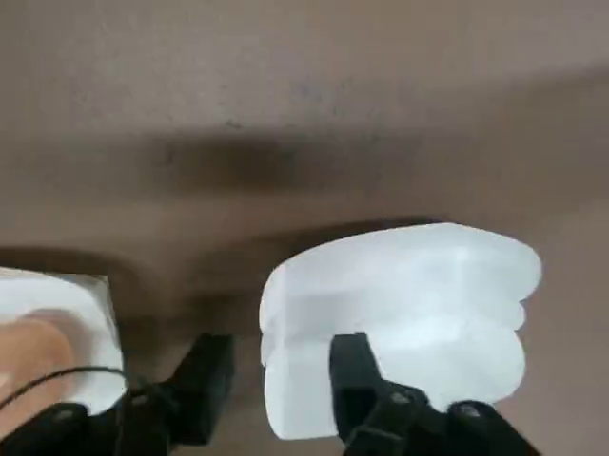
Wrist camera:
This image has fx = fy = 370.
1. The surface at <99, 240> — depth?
I'd estimate 19.0 cm.
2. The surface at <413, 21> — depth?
I'd estimate 19.0 cm.
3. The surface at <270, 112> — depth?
I'd estimate 18.9 cm.
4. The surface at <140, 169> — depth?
I'd estimate 18.4 cm.
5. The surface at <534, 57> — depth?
I'd estimate 20.9 cm.
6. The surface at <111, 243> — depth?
I'd estimate 19.1 cm.
